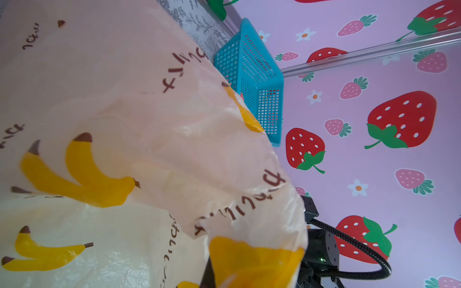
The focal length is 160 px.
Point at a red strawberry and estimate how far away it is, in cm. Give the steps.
Location: (404, 116)
Endpoints: (399, 96), (401, 147)
Apparent size = √((401 - 399)² + (147 - 96)²) = 51 px
Real size ≈ 17.1 cm
Depth = focal length · real size / apparent size = 160 · 17.1 / 51 = 53.6 cm
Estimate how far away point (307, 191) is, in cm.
74.0
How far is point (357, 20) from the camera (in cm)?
48.4
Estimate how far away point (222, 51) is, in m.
0.41
